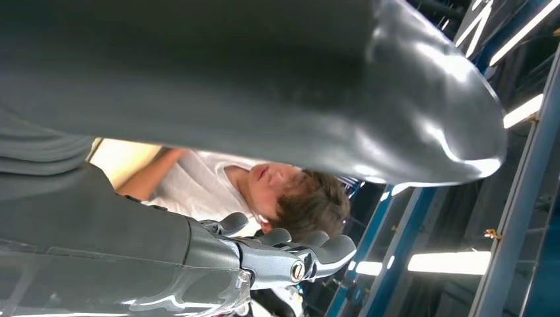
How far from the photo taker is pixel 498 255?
1.96 metres

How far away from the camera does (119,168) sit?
584mm

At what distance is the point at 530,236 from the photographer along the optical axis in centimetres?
196.3

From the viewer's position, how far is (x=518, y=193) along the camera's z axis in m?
2.02

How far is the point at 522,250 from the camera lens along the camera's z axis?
197.1cm

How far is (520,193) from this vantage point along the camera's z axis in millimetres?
2021

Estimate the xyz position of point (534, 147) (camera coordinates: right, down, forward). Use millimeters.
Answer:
(1849, -105, 2037)

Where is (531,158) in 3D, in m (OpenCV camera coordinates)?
(1.828, -0.024, 2.034)

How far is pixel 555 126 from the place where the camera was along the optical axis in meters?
2.04

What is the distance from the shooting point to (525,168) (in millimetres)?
2031

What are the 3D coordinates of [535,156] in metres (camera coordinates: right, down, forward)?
(1.852, -0.043, 2.035)

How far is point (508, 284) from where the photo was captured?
1.91 metres
